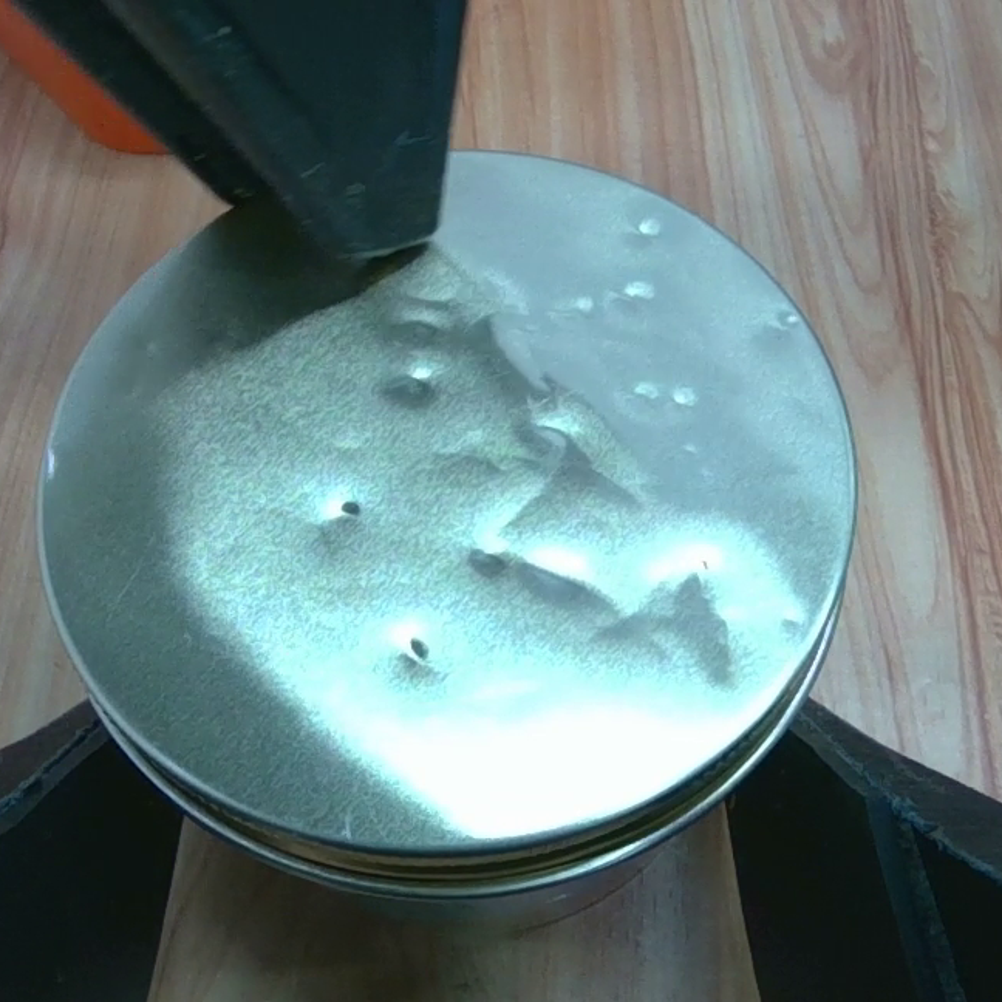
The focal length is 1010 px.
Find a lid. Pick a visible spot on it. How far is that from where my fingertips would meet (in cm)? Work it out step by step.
Where the fingertips would meet: pixel (459, 694), depth ≈ 14.9 cm
Lid: pixel (446, 489), depth ≈ 9.6 cm
Ahead = object depth − fingertip depth = 9.6 − 14.9 = -5.3 cm
Right of the fingertips ≈ -0.1 cm
Down from the fingertips ≈ -2.6 cm
Total distance = √(ahead² + right² + down²) = √((-5.3)² + (-0.1)² + (-2.6)²) = 5.9 cm
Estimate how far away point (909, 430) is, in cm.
17.7
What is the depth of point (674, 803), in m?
0.09
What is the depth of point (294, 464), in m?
0.10
